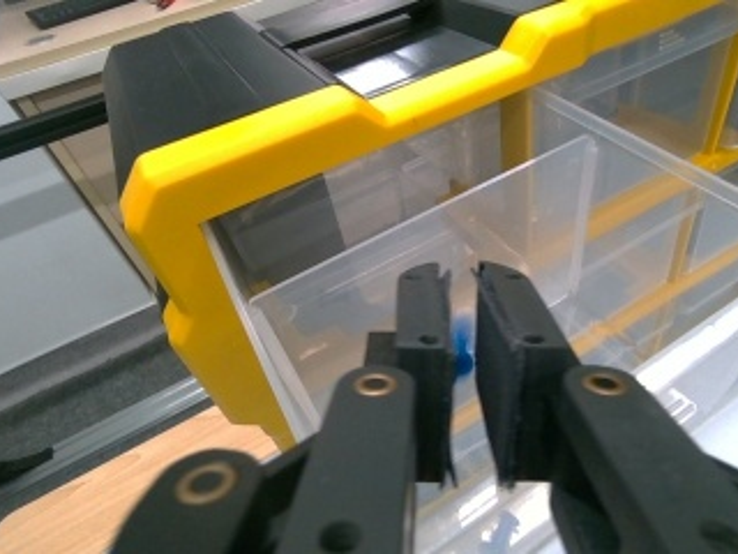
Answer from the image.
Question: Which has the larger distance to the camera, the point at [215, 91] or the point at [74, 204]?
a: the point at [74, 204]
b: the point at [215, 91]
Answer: a: the point at [74, 204]

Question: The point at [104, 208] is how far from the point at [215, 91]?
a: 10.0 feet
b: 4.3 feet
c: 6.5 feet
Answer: b: 4.3 feet

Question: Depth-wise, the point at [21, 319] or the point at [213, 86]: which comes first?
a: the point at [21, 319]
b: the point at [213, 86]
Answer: b: the point at [213, 86]

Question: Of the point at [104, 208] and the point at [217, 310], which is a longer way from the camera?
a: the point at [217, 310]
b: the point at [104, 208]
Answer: b: the point at [104, 208]

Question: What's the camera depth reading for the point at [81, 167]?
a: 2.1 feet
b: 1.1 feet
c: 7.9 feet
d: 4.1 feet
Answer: d: 4.1 feet

